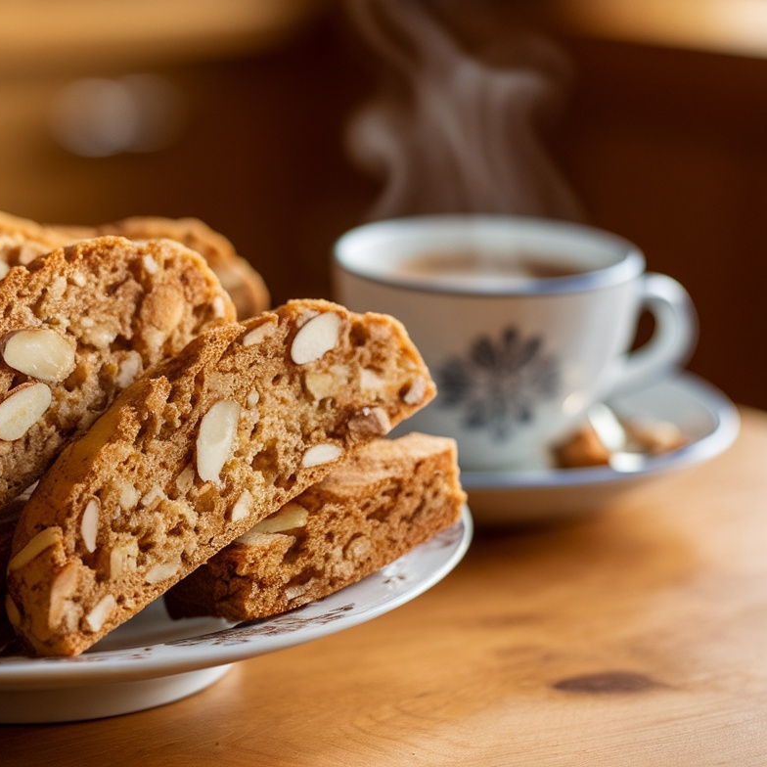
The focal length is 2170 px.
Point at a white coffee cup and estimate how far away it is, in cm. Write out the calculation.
Location: (516, 323)
Edge pixels: (333, 276), (678, 364)
Size in the image = √((678 - 333)² + (364 - 276)²) = 356 px
True size ≈ 10.7 cm
Depth = focal length · true size / size in the image = 2170 · 10.7 / 356 = 65.2 cm
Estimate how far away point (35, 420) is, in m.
0.495
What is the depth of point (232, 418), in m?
0.492
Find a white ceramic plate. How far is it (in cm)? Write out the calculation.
Location: (608, 482)
Edge pixels: (475, 520), (732, 403)
Size in the image = √((732 - 475)² + (520 - 403)²) = 282 px
True size ≈ 7.9 cm
Depth = focal length · true size / size in the image = 2170 · 7.9 / 282 = 60.8 cm
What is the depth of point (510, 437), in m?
0.652
